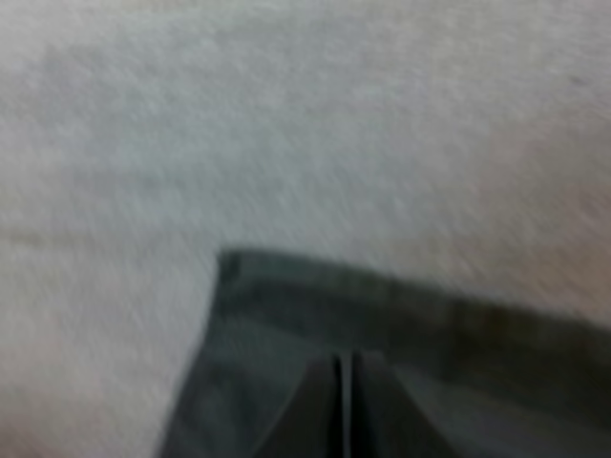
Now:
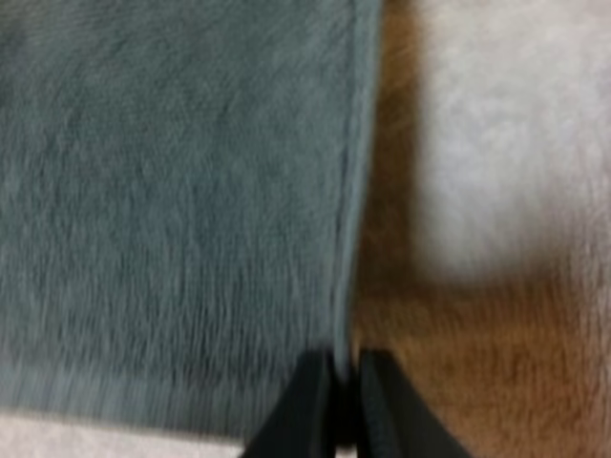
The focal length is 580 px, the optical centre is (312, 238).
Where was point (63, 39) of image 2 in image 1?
out of view
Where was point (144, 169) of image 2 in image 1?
out of view
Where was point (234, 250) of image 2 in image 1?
out of view
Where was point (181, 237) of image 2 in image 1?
out of view
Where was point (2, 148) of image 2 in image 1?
out of view
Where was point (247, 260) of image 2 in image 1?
out of view
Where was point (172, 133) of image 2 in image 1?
out of view
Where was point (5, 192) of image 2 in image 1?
out of view
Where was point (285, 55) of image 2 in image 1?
out of view
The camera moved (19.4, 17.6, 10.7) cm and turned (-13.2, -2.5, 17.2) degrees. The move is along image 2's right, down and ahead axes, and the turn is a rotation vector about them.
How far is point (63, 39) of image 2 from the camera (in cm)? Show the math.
Match in image 1: out of view, so can't triangulate
Estimated depth ~ 15.5 cm
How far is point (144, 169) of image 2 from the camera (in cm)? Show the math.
Match in image 1: out of view, so can't triangulate
Estimated depth ~ 14.4 cm
